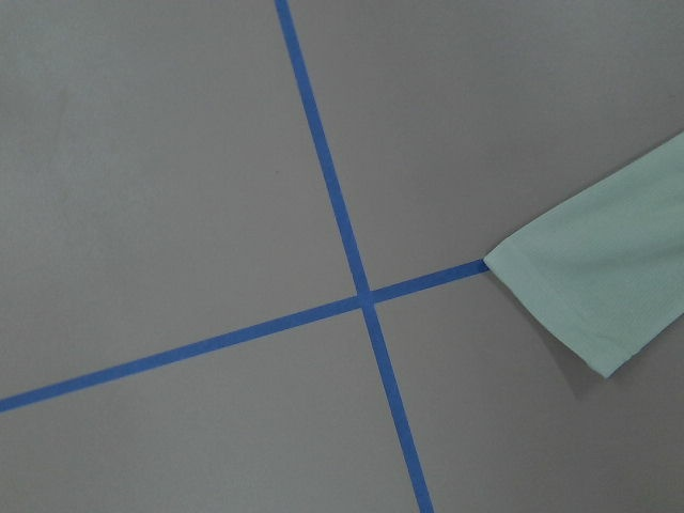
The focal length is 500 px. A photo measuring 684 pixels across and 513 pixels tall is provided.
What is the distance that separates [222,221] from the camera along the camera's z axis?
0.39 m

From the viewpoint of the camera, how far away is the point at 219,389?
0.38 meters

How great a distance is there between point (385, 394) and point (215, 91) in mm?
268

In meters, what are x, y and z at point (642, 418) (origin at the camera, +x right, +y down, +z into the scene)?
(0.212, 0.112, 0.350)

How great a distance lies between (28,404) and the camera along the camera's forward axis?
39.1 cm

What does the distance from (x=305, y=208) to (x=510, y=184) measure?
0.505ft

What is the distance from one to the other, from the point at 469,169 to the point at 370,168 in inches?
2.91

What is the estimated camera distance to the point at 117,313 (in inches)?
15.27

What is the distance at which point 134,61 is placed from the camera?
1.306 feet

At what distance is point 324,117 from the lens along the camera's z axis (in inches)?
15.05

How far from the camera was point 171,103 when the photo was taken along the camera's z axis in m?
0.39

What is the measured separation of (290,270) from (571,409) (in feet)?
0.74

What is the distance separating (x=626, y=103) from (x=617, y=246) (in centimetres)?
10.6

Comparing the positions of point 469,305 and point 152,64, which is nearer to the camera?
point 469,305

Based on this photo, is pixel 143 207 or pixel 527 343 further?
pixel 143 207

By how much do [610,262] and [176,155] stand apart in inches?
13.18

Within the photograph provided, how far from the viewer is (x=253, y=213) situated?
383 millimetres

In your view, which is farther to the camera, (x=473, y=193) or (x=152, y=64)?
(x=152, y=64)

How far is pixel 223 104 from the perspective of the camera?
0.39 meters

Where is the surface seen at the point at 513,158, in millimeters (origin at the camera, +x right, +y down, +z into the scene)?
(127, -75, 368)

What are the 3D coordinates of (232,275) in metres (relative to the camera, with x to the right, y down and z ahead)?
(-0.084, 0.012, 0.382)
